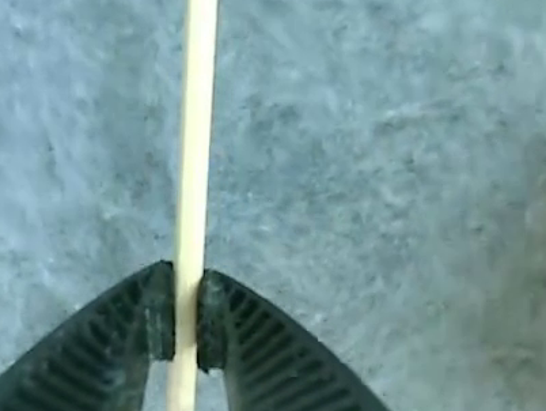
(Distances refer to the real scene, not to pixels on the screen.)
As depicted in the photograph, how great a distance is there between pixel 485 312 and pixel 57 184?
0.104 m

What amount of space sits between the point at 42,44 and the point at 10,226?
0.129ft

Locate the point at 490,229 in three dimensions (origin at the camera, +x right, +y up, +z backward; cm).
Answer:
(5.1, -0.5, -15.0)

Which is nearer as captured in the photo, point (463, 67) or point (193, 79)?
point (193, 79)

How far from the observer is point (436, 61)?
14.1 cm

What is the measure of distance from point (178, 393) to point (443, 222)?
0.071m

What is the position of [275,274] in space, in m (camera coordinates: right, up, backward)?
(0.000, -0.016, -0.141)

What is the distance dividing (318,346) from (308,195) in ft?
0.146

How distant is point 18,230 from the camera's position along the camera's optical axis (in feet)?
0.421

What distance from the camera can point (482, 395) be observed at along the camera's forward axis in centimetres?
15.6

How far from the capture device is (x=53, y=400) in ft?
0.287

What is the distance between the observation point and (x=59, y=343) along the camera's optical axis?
0.320 ft

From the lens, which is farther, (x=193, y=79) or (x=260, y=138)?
(x=260, y=138)

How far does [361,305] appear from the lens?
0.146 m

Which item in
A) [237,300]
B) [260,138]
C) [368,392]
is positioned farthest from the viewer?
[260,138]

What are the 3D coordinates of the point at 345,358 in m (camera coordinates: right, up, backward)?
(0.017, -0.036, -0.148)

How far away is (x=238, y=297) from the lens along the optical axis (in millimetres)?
115

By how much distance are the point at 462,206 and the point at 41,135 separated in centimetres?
9.7

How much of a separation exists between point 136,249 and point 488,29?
0.308 ft

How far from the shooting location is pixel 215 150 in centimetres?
13.4

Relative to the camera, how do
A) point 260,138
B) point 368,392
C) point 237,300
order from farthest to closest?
point 260,138
point 237,300
point 368,392

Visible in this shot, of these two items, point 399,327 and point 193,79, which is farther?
point 399,327

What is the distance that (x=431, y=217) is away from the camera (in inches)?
5.77
